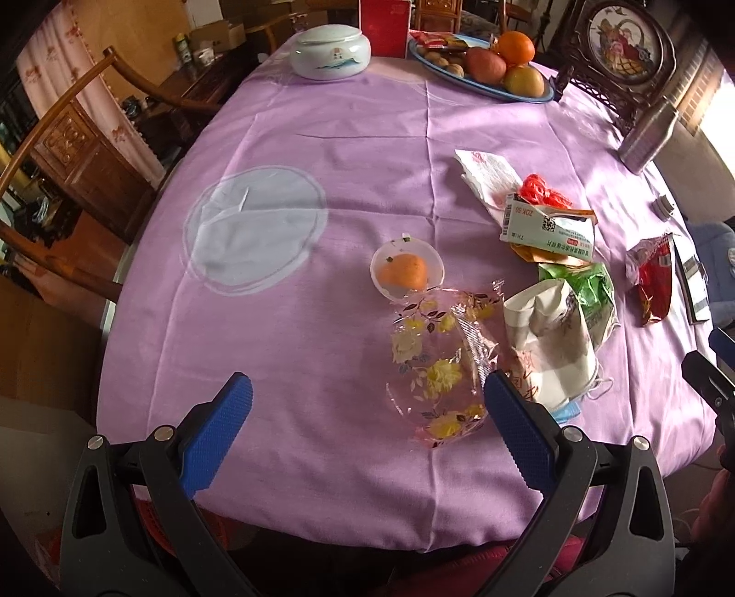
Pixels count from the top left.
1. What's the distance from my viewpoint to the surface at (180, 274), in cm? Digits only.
24.2
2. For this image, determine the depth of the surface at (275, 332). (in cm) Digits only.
22.6
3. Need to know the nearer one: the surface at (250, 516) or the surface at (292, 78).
surface at (250, 516)
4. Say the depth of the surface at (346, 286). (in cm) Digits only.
24.2
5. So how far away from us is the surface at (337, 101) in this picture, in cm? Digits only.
34.5
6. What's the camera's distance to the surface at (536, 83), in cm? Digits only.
33.5
